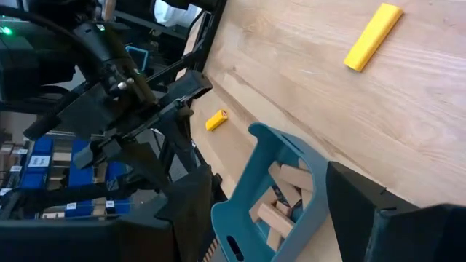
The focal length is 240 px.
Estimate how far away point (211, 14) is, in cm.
61.7
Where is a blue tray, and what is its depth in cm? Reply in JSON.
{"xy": [242, 233], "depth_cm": 39.3}
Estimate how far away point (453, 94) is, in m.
0.219
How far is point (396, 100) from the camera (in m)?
0.258
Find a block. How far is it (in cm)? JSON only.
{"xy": [290, 192], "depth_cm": 34.1}
